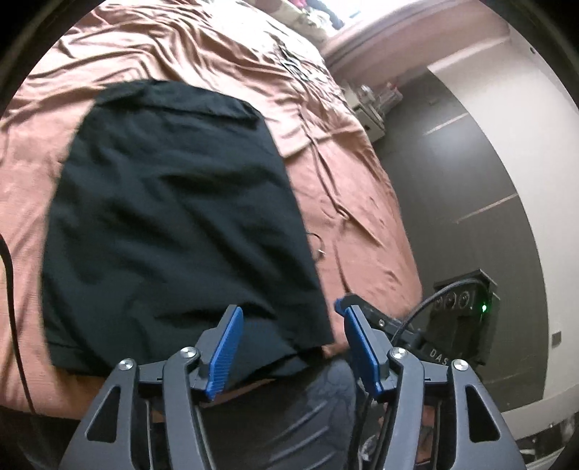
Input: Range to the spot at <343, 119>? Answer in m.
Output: approx. 0.580 meters
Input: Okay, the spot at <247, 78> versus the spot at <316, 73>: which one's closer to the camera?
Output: the spot at <247, 78>
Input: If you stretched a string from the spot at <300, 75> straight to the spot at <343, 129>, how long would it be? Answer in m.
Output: approx. 0.231 meters
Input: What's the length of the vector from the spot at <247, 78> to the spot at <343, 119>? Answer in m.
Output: approx. 0.329 meters
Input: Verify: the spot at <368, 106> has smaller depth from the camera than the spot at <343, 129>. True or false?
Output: false
